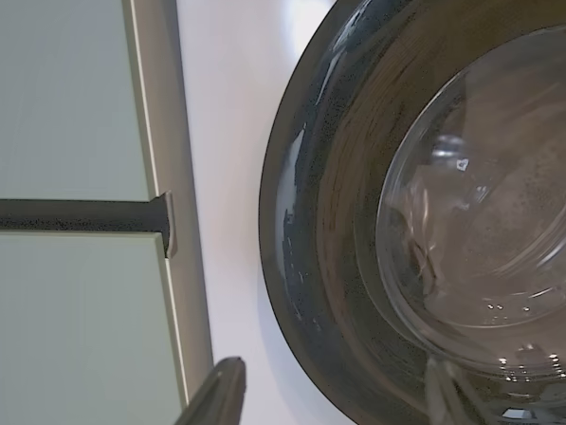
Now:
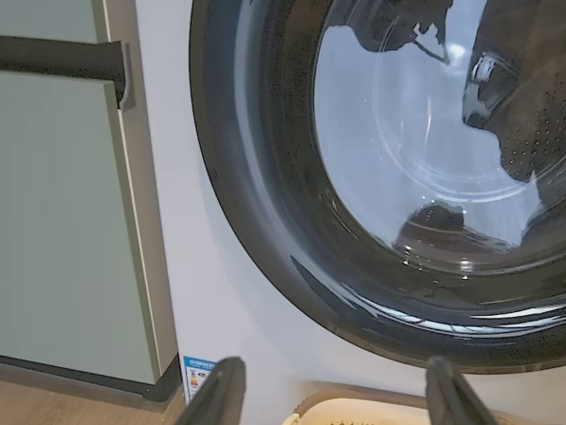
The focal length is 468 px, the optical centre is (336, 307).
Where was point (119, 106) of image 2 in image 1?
[166, 256]
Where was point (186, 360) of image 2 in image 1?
out of view
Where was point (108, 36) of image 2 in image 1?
[156, 191]
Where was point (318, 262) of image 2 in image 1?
[389, 385]
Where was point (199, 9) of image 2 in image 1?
[271, 167]
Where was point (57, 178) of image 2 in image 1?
[97, 333]
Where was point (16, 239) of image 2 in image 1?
[45, 398]
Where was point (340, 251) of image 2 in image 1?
[409, 371]
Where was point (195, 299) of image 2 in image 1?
out of view
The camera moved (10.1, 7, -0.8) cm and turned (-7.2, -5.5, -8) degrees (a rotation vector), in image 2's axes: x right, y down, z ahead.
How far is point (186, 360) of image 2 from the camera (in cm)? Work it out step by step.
In image 1: out of view, so can't triangulate
Depth ≈ 59.8 cm
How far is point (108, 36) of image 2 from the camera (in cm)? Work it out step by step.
In image 1: (156, 191)
Lens distortion: too large to triangulate
Depth ≈ 38.5 cm
